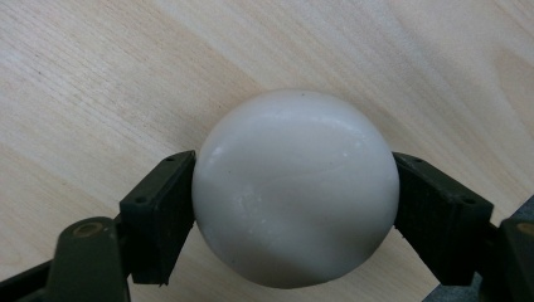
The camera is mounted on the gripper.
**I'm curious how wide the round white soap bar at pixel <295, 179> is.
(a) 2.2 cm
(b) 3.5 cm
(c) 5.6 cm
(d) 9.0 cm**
(c)

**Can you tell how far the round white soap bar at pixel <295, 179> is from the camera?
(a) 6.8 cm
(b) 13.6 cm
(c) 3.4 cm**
(a)

